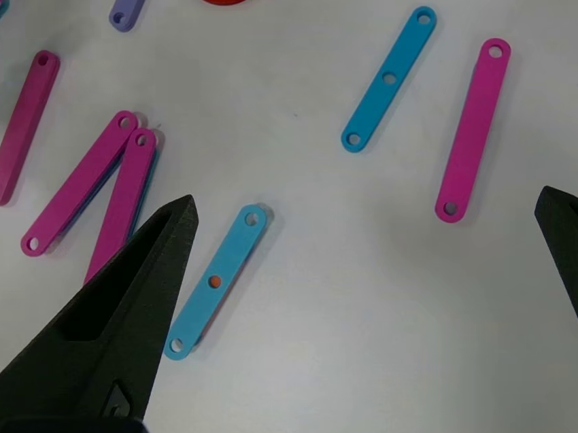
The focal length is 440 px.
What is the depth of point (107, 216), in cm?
32.2
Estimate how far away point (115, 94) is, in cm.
34.5
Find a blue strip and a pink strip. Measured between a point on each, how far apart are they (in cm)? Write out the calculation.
Blue strip: pixel (419, 28), depth ≈ 31.6 cm
Pink strip: pixel (28, 109), depth ≈ 34.5 cm
Offset in the image plane ≈ 30.5 cm
Depth offset = 34.5 - 31.6 = 2.9 cm
Distance = √(offset in the image plane² + depth offset²) = √(30.5² + 2.9²) = 30.6 cm
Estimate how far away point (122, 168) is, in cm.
32.4
